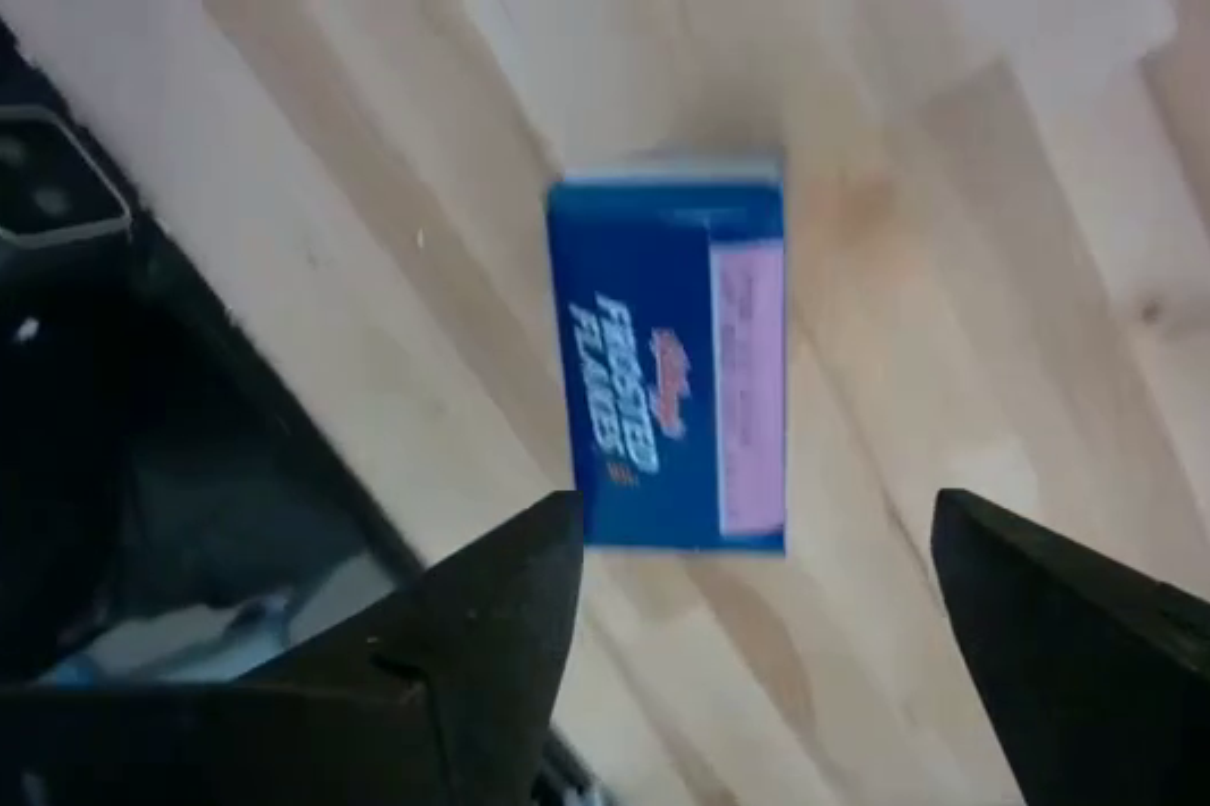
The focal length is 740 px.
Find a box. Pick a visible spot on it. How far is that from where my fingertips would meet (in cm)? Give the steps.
Where the fingertips would meet: pixel (777, 528), depth ≈ 10.9 cm
Box: pixel (668, 225), depth ≈ 12.1 cm
Forward = object depth - fingertip depth = 12.1 - 10.9 = 1.2 cm
Right of the fingertips ≈ -1.7 cm
Down from the fingertips ≈ -4.7 cm
Straight-line distance = √(forward² + right² + down²) = √(1.2² + (-1.7)² + (-4.7)²) = 5.1 cm
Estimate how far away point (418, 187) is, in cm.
25.1
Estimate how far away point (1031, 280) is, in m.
0.236
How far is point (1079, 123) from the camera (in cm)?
21.7
